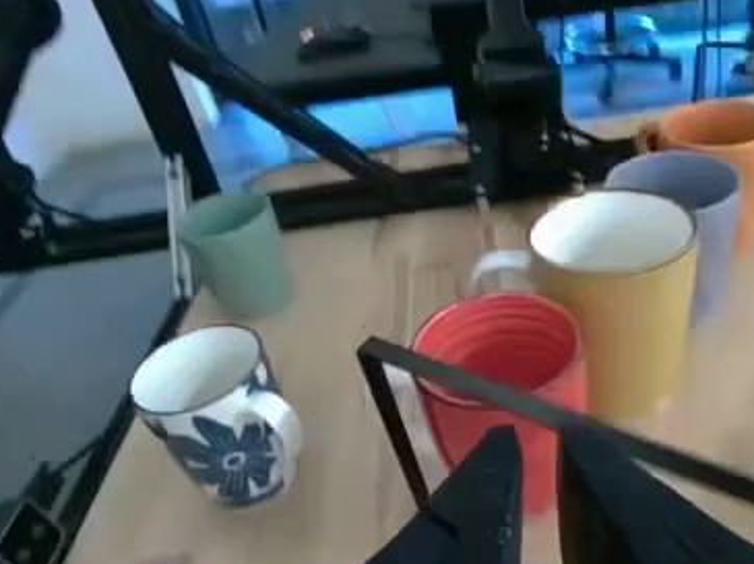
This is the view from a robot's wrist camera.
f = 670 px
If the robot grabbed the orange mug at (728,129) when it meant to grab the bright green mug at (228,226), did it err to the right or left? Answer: right
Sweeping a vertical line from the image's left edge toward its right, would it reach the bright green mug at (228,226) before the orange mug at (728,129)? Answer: yes
